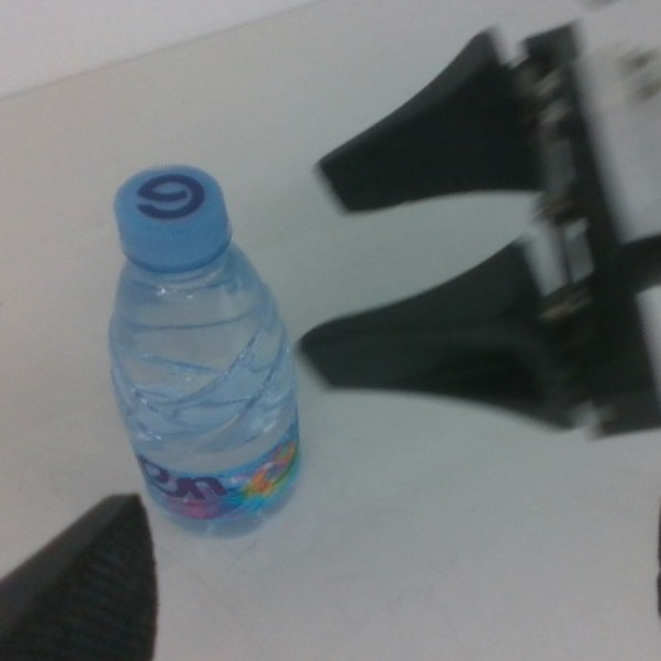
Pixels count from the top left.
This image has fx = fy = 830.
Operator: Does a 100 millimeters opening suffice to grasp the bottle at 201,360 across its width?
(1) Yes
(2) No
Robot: 1
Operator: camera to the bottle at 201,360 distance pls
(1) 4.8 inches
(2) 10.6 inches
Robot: 2
